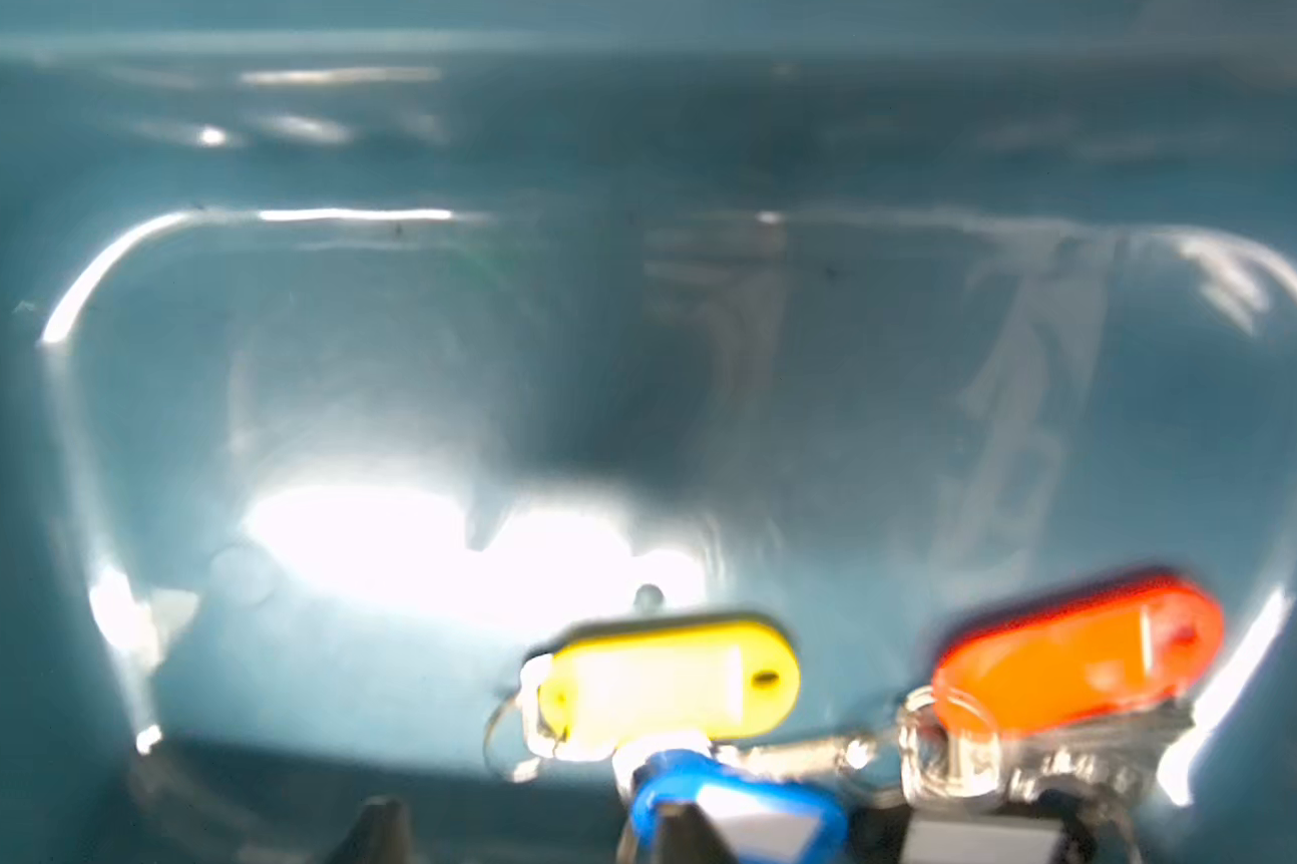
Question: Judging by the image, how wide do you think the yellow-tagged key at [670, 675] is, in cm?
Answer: 2.5 centimetres

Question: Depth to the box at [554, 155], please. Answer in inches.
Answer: 4.0 inches

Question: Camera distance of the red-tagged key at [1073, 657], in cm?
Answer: 12.4 centimetres

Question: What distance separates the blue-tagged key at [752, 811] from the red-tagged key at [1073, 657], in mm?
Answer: 66 millimetres

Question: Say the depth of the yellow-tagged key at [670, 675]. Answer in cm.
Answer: 13.1 centimetres

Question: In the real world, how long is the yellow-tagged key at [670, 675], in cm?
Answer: 5.6 centimetres

